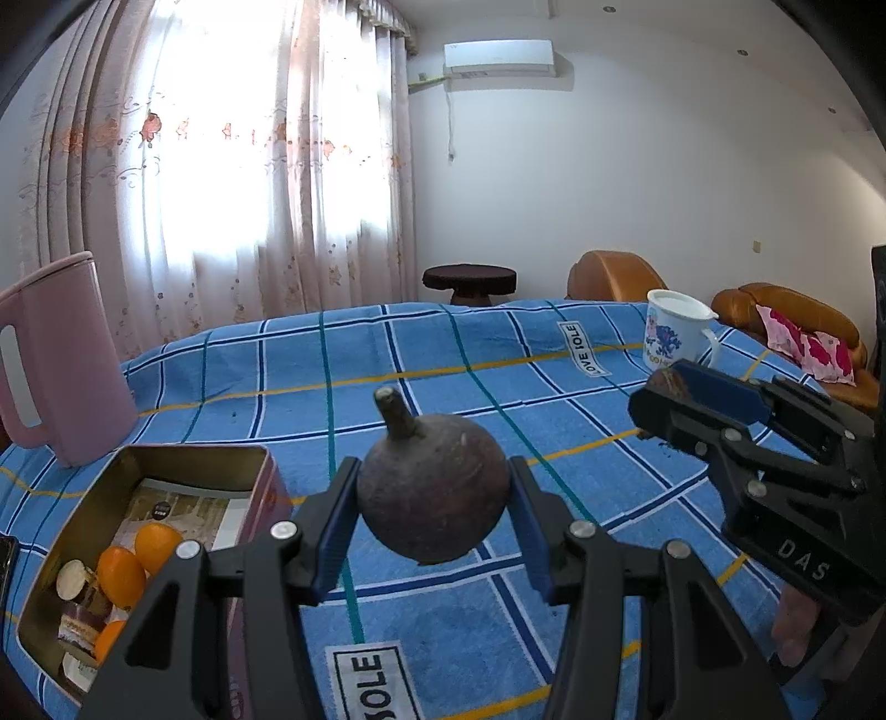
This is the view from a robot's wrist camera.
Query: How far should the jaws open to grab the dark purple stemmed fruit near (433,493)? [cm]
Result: around 4.5 cm
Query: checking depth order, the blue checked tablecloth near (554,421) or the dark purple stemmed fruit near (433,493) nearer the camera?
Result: the dark purple stemmed fruit
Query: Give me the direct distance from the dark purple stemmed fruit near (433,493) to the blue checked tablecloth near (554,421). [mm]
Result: around 233 mm
